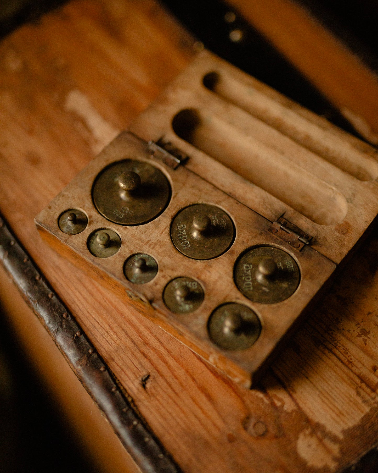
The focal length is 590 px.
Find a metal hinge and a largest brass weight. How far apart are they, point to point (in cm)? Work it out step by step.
Metal hinge: pixel (290, 234), depth ≈ 26.8 cm
Largest brass weight: pixel (131, 192), depth ≈ 27.8 cm
Difference across the image ≈ 7.6 cm
Depth difference = 27.8 − 26.8 = 1.0 cm
Distance = √(difference across the image² + depth difference²) = √(7.6² + 1.0²) = 7.7 cm
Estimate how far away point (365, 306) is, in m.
0.279
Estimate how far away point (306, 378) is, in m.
0.265
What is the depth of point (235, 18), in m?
0.377
